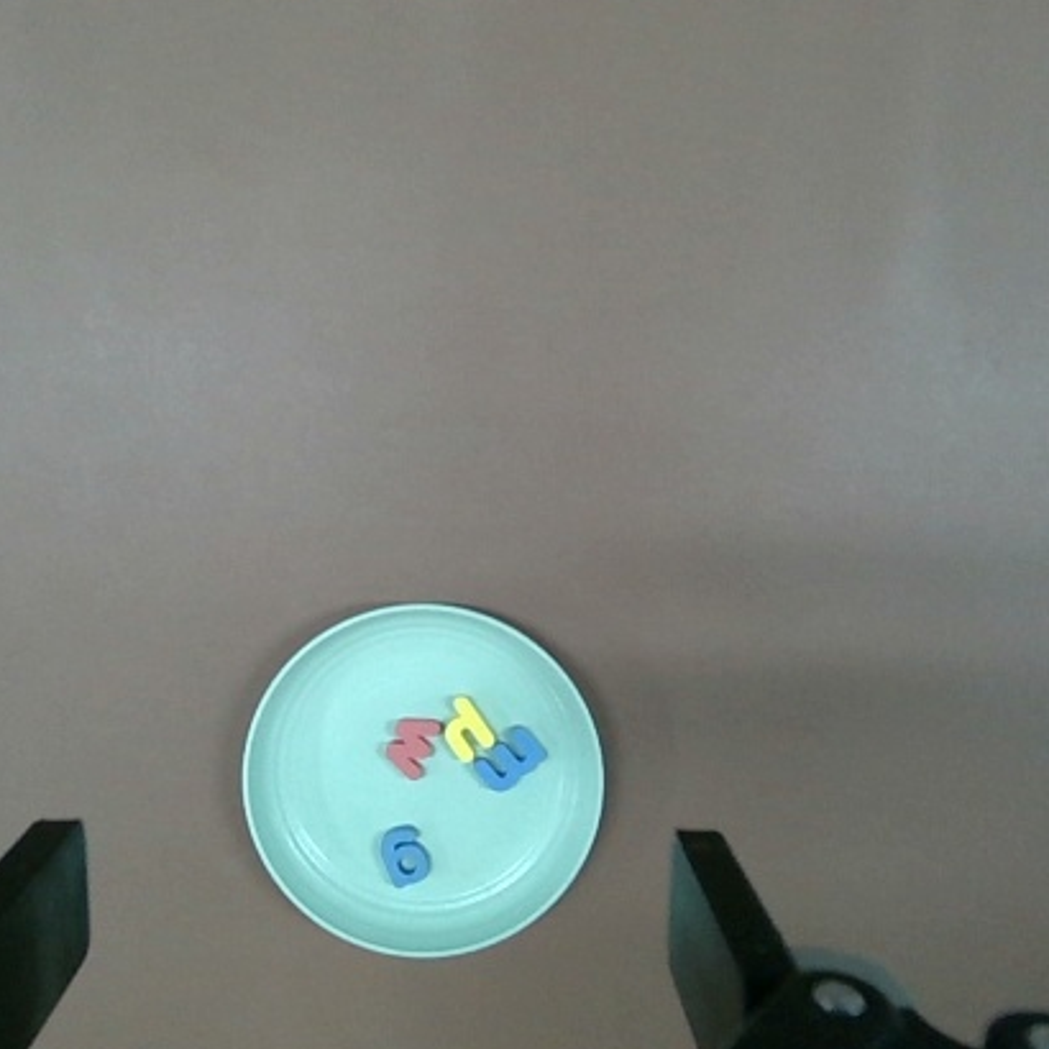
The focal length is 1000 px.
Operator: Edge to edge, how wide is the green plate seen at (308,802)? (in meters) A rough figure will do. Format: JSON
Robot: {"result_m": 0.20}
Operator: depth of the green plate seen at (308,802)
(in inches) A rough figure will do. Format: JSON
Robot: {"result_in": 22}
